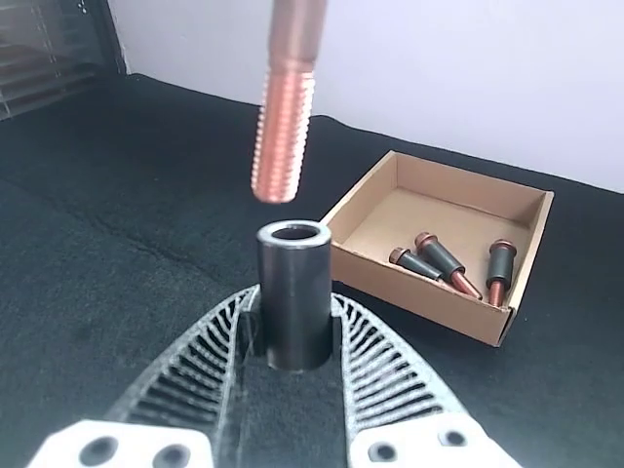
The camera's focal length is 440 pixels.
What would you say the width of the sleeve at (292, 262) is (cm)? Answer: Close to 1.9 centimetres.
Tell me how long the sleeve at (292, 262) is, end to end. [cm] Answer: Estimated 4.2 centimetres.
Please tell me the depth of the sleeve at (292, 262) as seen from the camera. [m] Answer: The sleeve at (292, 262) sits about 0.112 metres away.
